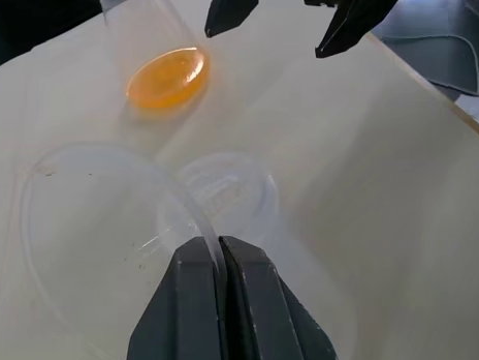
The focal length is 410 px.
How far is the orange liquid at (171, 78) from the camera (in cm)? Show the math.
Real size ≈ 9.2 cm
Edges: (133, 102), (208, 56)
Apparent size = √((208 − 133)² + (102 − 56)²) = 88 px
Distance = focal length × real size / apparent size = 410 × 9.2 / 88 = 42.9 cm
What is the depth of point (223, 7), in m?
0.256
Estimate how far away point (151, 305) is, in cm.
7.0
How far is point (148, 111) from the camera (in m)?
0.422
